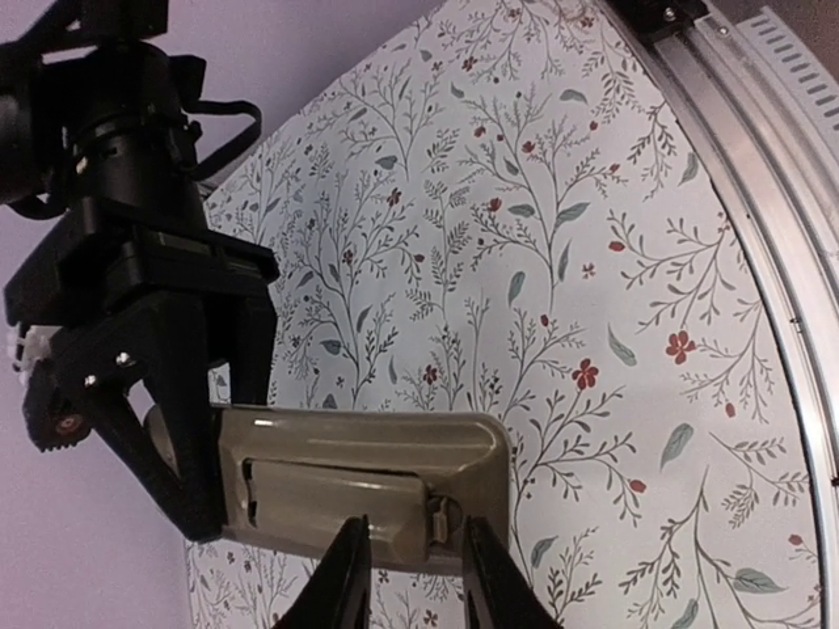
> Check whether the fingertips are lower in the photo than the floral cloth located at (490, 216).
Yes.
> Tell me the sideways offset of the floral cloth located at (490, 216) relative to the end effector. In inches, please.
Just about 2.3 inches right.
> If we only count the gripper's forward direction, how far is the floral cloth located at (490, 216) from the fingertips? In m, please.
The floral cloth located at (490, 216): 0.283 meters.
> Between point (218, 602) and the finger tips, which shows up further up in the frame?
In the frame, the finger tips appear further up.
